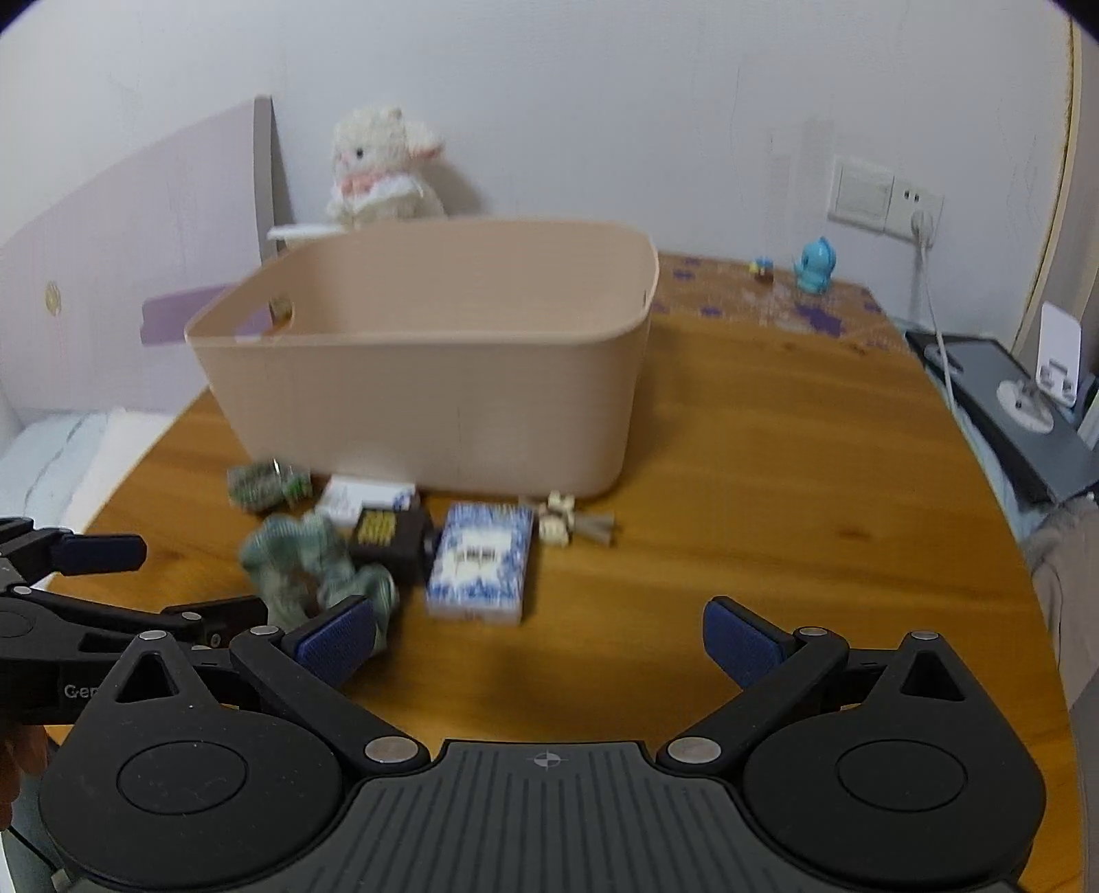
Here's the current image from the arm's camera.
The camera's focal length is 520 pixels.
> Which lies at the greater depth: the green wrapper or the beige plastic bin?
the green wrapper
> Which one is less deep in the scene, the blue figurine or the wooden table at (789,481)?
the wooden table
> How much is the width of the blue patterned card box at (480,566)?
roughly 2 in
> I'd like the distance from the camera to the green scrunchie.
roughly 10 in
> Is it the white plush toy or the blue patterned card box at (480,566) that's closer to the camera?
the blue patterned card box
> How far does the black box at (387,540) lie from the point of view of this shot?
roughly 10 in
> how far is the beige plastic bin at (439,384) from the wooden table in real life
roughly 9 in
